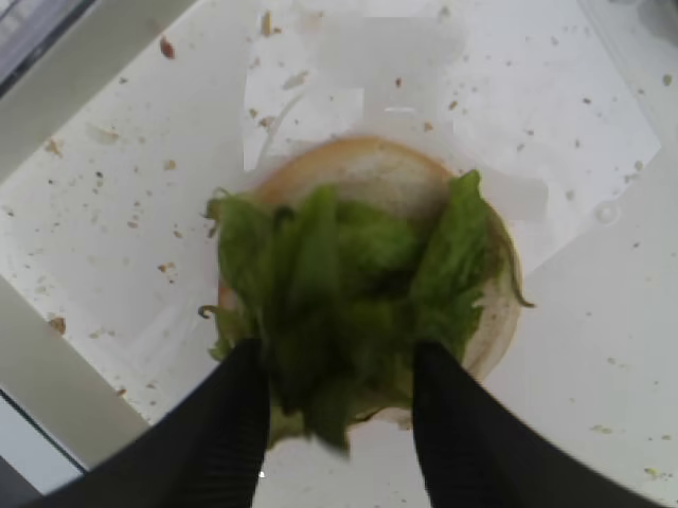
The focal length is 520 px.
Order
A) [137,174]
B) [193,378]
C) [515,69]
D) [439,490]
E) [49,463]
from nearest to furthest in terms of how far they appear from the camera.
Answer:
[439,490] → [515,69] → [137,174] → [193,378] → [49,463]

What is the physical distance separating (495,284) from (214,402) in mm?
92

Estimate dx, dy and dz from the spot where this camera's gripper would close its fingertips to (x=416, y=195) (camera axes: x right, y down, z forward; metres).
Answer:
(0.021, -0.045, 0.024)

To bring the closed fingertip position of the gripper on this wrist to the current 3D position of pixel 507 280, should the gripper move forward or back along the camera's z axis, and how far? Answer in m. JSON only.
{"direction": "forward", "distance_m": 0.034}

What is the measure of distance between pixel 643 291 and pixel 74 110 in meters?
0.18

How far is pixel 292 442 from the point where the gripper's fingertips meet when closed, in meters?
0.09

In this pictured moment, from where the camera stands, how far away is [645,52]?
13.7 cm

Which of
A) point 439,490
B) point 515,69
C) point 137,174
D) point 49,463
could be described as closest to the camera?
point 439,490

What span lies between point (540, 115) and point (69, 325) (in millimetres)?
169

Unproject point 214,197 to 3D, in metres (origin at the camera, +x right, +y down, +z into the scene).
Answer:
(-0.040, -0.013, 0.162)

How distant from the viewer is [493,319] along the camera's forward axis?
0.502 feet

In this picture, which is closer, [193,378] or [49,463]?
[193,378]

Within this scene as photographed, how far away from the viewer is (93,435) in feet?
0.59

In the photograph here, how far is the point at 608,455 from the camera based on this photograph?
0.18m

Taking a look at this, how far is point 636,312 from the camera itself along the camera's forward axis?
0.530 feet

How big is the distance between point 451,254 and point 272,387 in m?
0.05

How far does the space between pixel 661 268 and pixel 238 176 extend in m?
0.13

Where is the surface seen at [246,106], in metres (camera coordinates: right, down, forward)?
(-0.028, -0.039, 0.152)

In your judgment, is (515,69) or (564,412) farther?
(564,412)

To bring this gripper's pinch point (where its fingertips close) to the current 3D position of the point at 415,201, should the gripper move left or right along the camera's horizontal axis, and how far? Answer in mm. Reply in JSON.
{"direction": "right", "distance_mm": 21}

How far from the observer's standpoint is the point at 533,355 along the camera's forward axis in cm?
17.0

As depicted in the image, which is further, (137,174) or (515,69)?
(137,174)

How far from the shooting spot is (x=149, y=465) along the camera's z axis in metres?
0.07

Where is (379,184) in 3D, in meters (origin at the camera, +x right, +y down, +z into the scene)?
(0.010, -0.015, 0.142)

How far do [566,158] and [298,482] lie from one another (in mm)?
149

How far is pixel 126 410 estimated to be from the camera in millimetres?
192

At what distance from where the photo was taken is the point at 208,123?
154 mm
